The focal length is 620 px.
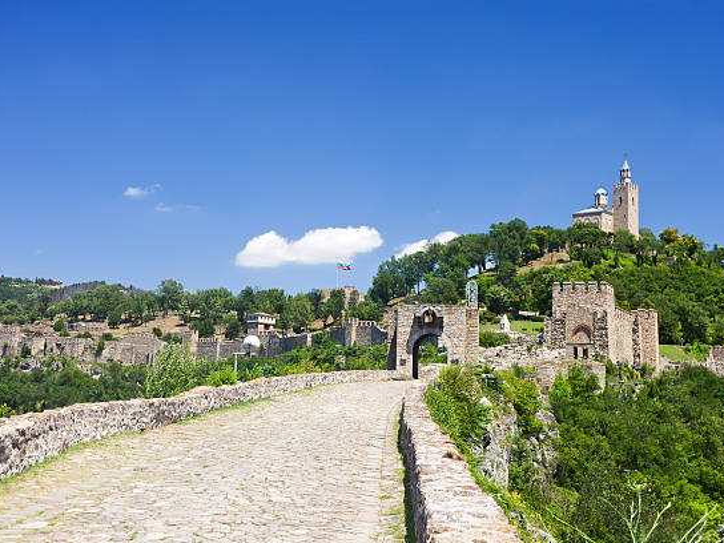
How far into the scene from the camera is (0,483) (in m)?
6.23

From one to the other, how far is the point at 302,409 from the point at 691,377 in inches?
1000

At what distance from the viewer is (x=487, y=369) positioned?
681 inches

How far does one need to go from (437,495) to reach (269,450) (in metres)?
4.97

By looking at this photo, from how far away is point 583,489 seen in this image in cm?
1423

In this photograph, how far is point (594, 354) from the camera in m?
26.4

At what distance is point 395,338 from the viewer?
85.4 ft

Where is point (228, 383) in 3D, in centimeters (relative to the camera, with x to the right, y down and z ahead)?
(-330, 278, 1548)

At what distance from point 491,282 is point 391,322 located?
2004 inches

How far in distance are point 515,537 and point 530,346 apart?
2329 cm

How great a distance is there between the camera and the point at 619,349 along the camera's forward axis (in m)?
29.3

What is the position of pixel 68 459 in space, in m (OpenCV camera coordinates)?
(-3.54, 2.28, 7.63)

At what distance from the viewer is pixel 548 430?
687 inches

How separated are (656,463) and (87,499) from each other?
17.6 meters

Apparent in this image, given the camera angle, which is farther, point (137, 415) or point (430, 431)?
point (137, 415)

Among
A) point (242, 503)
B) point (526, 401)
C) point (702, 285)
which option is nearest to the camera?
point (242, 503)

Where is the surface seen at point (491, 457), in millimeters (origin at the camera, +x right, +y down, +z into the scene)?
(2409, 3447, 11478)

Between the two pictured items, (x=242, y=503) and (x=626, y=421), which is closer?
(x=242, y=503)

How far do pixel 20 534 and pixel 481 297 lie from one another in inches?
2605

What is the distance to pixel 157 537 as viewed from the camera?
16.0ft

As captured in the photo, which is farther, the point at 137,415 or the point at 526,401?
the point at 526,401

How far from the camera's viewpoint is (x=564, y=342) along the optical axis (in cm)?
2798

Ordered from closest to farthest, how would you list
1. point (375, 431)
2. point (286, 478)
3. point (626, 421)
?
point (286, 478)
point (375, 431)
point (626, 421)
